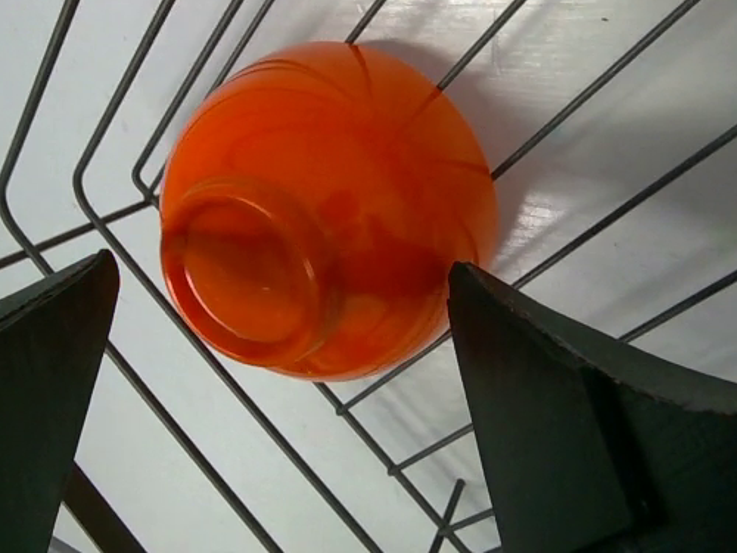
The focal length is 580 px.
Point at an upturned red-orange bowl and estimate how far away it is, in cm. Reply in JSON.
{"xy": [322, 213], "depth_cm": 13.6}
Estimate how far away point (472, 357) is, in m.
0.128
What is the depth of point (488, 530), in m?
0.241
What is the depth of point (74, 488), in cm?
17.5
